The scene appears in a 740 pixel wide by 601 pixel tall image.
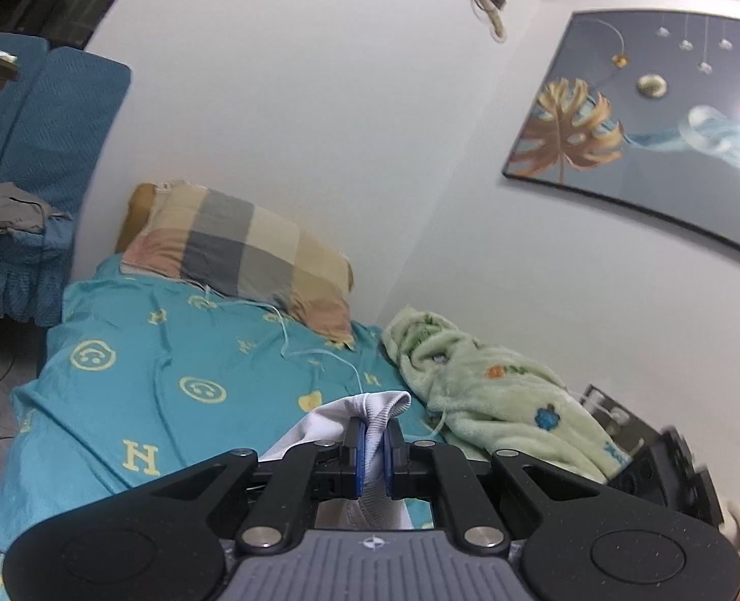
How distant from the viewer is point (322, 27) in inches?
44.87

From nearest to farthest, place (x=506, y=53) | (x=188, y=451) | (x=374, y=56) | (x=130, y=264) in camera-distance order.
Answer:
(x=188, y=451)
(x=130, y=264)
(x=374, y=56)
(x=506, y=53)

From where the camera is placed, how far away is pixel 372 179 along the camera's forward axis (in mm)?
1467

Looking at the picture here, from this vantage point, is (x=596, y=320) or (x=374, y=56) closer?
(x=596, y=320)

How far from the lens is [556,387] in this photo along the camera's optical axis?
70.5 cm

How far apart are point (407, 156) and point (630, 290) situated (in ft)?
3.32

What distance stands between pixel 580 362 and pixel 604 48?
4.120ft

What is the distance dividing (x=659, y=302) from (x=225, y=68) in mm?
1509

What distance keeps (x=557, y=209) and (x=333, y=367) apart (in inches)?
35.03

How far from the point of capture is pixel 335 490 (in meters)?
0.09

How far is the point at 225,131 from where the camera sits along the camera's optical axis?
3.756 ft

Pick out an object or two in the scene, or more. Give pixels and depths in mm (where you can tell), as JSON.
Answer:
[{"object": "blue sofa", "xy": [40, 149]}, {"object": "garment", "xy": [371, 406]}, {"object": "green fleece blanket", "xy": [498, 393], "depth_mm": 702}, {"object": "checked pillow", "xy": [248, 246], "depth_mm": 1068}]

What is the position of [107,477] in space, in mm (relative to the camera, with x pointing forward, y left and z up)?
(280, 264, -169)

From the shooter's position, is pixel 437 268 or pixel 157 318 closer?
pixel 157 318

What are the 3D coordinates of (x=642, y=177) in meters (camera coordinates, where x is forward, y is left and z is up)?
(0.876, -0.806, 0.391)

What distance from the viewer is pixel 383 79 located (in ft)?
4.35

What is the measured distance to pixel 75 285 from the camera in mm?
610

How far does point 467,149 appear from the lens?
5.168 feet
